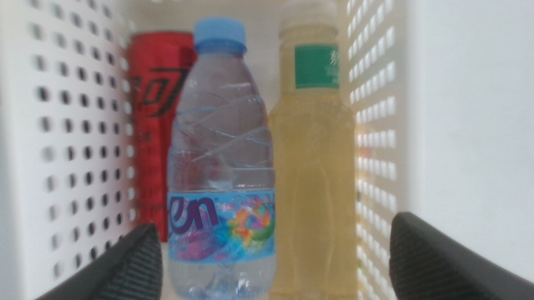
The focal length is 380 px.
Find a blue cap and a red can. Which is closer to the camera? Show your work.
Blue cap: at (215, 28), depth: about 21.7 cm
Red can: at (162, 57), depth: about 24.6 cm
Comparison: 21.7 < 24.6
Answer: blue cap
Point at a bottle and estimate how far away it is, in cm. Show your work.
Location: (221, 171)
Endpoints: (169, 159), (272, 157)
Apparent span = sqrt((272 - 169)^2 + (159 - 157)^2) = 103 px
Actual span: about 5.9 cm
Depth = focal length * actual span / apparent span = 380 * 5.9 / 103 = 21.8 cm
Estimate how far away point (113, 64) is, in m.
0.25
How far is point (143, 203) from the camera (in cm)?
25.7
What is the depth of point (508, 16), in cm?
28.3
